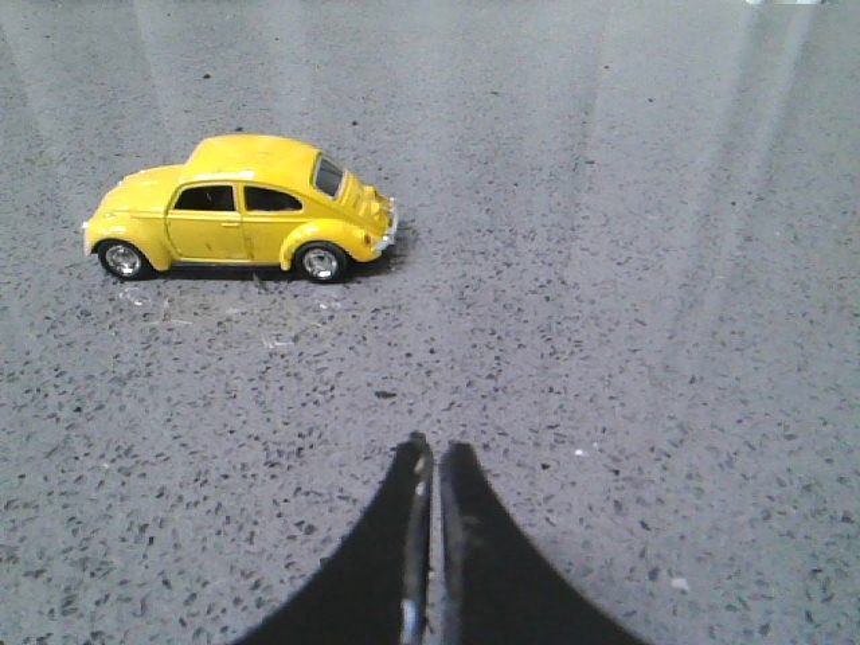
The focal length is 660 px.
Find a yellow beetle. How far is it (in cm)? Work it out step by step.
Position in the image: (251, 198)
Opposite edges: (100, 205), (396, 209)
Size in the image = √((396 - 100)² + (209 - 205)²) = 296 px
Real size ≈ 10.5 cm
Distance from the camera = focal length · real size / size in the image = 660 · 10.5 / 296 = 23.4 cm
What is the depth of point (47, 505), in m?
0.162
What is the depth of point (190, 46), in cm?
46.8
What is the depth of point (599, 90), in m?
0.400
